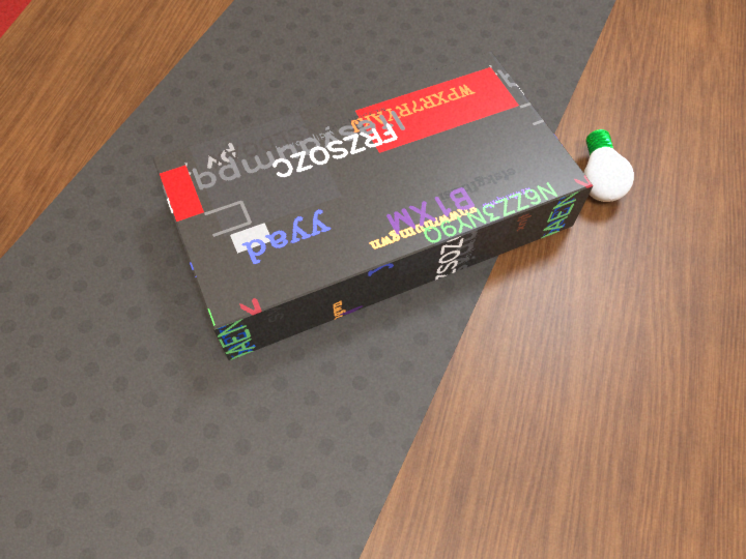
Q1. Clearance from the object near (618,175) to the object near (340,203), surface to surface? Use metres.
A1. 0.016 meters

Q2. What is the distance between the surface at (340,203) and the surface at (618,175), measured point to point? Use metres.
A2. 0.155 meters

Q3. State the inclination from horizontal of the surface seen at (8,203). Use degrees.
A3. 0 degrees

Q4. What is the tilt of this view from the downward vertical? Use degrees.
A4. 29 degrees

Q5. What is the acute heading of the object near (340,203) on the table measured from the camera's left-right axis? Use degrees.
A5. 24 degrees

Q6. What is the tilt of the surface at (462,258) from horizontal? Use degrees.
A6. 90 degrees

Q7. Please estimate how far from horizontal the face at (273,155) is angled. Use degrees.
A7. 0 degrees

